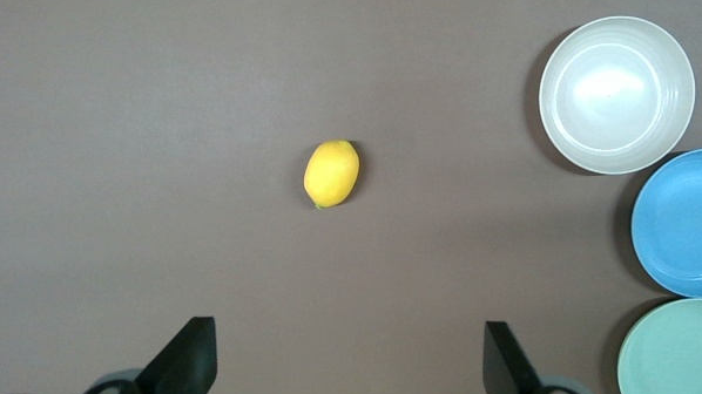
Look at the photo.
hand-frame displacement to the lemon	left 46 mm, up 31 mm and forward 388 mm
